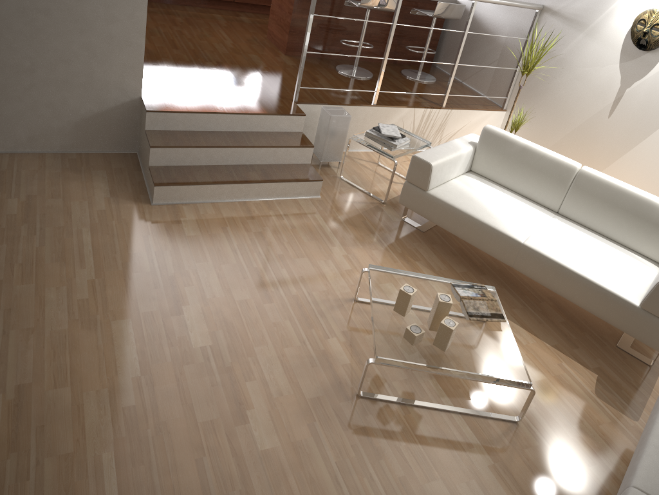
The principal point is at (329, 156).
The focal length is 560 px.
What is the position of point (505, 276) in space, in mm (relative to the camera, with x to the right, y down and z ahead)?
(1174, 796, 3757)

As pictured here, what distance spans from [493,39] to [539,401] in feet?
12.8

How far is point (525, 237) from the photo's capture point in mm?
3485

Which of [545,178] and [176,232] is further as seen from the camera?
[545,178]

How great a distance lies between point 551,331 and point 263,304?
1712mm

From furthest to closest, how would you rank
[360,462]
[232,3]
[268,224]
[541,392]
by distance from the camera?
[232,3], [268,224], [541,392], [360,462]

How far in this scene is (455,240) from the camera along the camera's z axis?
160 inches

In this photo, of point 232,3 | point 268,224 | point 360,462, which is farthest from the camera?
point 232,3

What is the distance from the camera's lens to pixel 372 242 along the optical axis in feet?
12.5

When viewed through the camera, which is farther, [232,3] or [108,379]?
[232,3]

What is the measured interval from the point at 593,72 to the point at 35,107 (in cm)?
433

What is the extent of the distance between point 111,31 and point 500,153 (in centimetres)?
284

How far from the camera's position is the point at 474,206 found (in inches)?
146

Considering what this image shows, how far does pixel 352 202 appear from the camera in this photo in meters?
4.24

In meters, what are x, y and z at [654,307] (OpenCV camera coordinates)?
(1.73, 0.80, 3.01)

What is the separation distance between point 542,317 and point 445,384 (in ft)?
3.24

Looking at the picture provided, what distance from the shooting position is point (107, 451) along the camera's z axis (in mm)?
2134

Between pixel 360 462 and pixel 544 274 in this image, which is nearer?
pixel 360 462

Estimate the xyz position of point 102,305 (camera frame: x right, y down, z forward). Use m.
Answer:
(-1.13, 0.73, 2.80)

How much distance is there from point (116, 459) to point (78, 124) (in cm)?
252

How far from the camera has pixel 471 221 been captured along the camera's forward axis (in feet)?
11.9

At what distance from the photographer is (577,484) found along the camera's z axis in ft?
7.95

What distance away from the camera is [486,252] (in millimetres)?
3605
